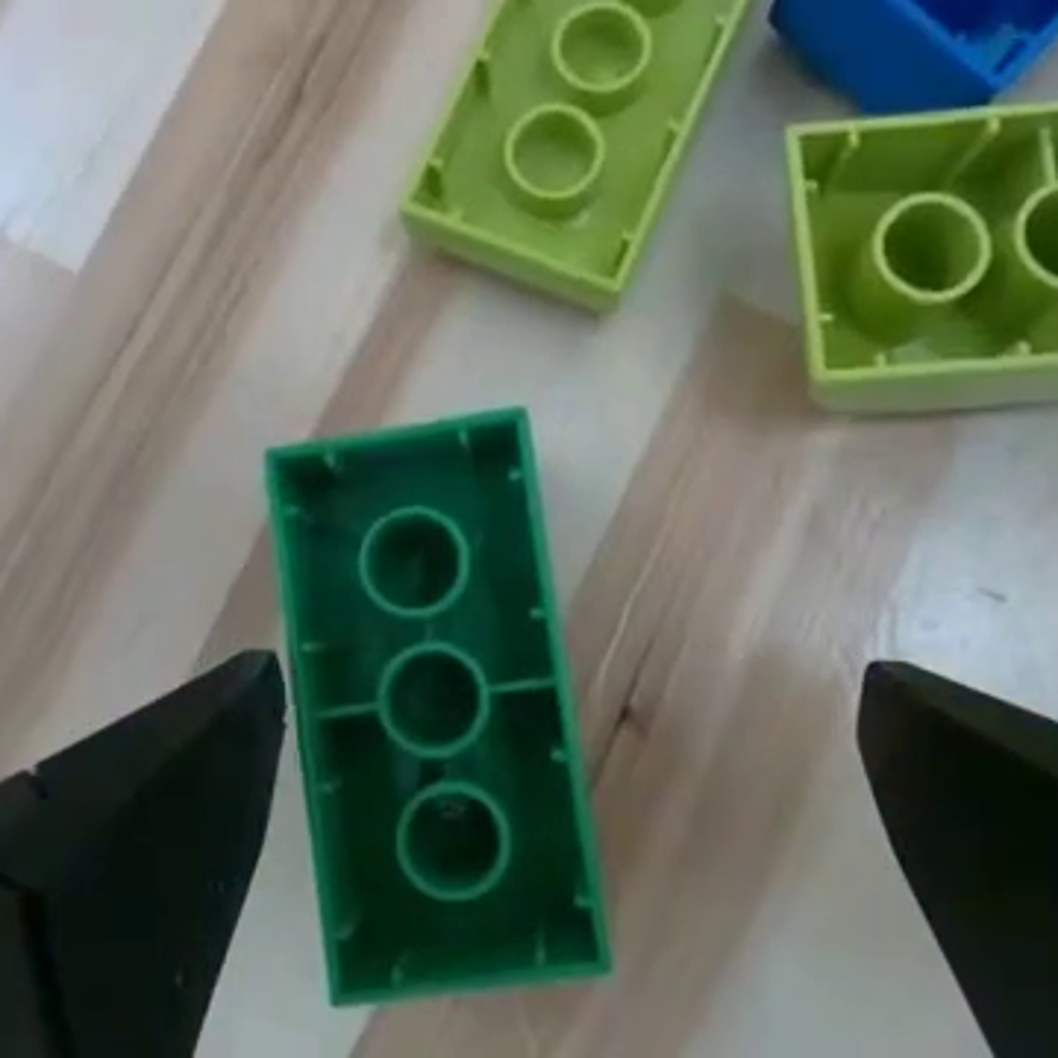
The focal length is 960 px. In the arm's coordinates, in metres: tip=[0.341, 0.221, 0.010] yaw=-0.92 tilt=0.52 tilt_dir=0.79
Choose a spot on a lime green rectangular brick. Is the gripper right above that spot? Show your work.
Lime green rectangular brick: pixel (574, 116)
Spot straight below the gripper: (579, 695)
Offset right in the image ≈ 0.001 m
Offset up in the image ≈ 0.075 m
Image right, in the arm's axes = (cos(yaw), sin(yaw)) = (cos(-0.92), sin(-0.92)) = (0.606, -0.796)
Image up, in the arm's axes = (-sin(yaw), cos(yaw)) = (0.796, 0.606)
Move = offset right × image right + offset up × image up = 0.001 × (0.606, -0.796) + 0.075 × (0.796, 0.606) = (0.060, 0.045) m
Goal = tip + move = (0.341, 0.221) + (0.060, 0.045) = (0.401, 0.266) m
Length of the move = √(0.060² + 0.045²) = 0.075 m
Lined up (within 0.02 m)? 0.075 ≥ 0.02, so no
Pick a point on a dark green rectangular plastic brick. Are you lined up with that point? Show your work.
Dark green rectangular plastic brick: pixel (430, 674)
Spot straight below the gripper: (579, 695)
Offset right in the image ≈ -0.018 m
Offset up in the image ≈ 0.003 m
Image right, in the arm's axes = (cos(yaw), sin(yaw)) = (cos(-0.92), sin(-0.92)) = (0.606, -0.796)
Image up, in the arm's axes = (-sin(yaw), cos(yaw)) = (0.796, 0.606)
Move = offset right × image right + offset up × image up = -0.018 × (0.606, -0.796) + 0.003 × (0.796, 0.606) = (-0.009, 0.016) m
Goal = tip + move = (0.341, 0.221) + (-0.009, 0.016) = (0.332, 0.237) m
Length of the move = √((-0.009)² + 0.016²) = 0.018 m
Lined up (within 0.02 m)? 0.018 < 0.02, so yes
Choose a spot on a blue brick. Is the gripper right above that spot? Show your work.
Blue brick: pixel (906, 54)
Spot straight below the gripper: (579, 695)
Offset right in the image ≈ 0.041 m
Offset up in the image ≈ 0.078 m
Image right, in the arm's axes = (cos(yaw), sin(yaw)) = (cos(-0.92), sin(-0.92)) = (0.606, -0.796)
Image up, in the arm's axes = (-sin(yaw), cos(yaw)) = (0.796, 0.606)
Move = offset right × image right + offset up × image up = 0.041 × (0.606, -0.796) + 0.078 × (0.796, 0.606) = (0.087, 0.015) m
Goal = tip + move = (0.341, 0.221) + (0.087, 0.015) = (0.428, 0.236) m
Length of the move = √(0.087² + 0.015²) = 0.088 m
Lined up (within 0.02 m)? 0.088 ≥ 0.02, so no
